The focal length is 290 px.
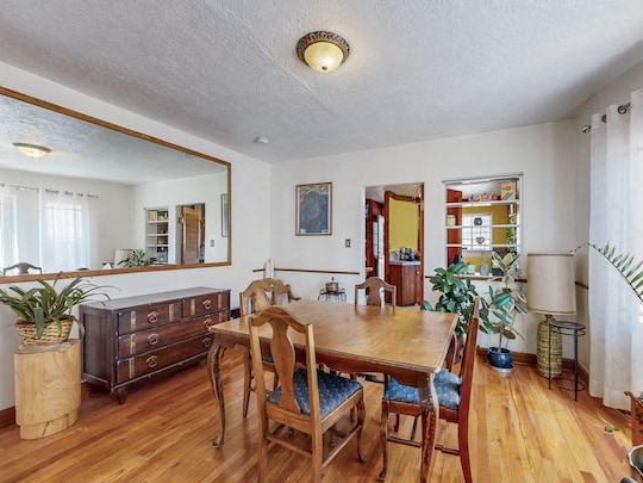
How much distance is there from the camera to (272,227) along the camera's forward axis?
4.81 metres

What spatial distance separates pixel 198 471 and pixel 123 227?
2.23 metres

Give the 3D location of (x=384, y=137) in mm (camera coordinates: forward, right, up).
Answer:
(3567, 779, 1264)

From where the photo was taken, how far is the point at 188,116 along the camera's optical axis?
9.92 ft

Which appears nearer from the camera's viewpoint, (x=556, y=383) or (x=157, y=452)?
(x=157, y=452)

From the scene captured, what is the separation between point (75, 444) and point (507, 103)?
421 centimetres

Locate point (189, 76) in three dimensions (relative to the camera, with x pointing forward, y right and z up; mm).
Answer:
(2317, -987, 1248)

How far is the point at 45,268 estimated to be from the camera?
243 centimetres

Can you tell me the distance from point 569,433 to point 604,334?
82cm

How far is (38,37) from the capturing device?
6.38 feet

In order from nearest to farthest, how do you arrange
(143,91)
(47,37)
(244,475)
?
(244,475) < (47,37) < (143,91)

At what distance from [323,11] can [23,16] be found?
1.68m

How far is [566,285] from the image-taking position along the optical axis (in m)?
2.51

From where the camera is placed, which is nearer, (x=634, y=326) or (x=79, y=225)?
(x=634, y=326)

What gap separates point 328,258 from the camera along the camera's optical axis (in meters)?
4.37

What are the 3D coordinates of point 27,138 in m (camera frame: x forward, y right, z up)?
(2.38, -2.21, 0.77)

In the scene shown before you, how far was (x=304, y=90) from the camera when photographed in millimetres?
2482

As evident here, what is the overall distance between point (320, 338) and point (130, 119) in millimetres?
2827

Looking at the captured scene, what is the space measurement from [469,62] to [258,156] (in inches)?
120

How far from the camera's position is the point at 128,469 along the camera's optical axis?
5.65ft

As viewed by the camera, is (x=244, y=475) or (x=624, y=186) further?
(x=624, y=186)

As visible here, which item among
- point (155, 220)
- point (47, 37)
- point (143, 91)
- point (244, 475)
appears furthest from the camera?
point (155, 220)

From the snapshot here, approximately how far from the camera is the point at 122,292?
2895mm
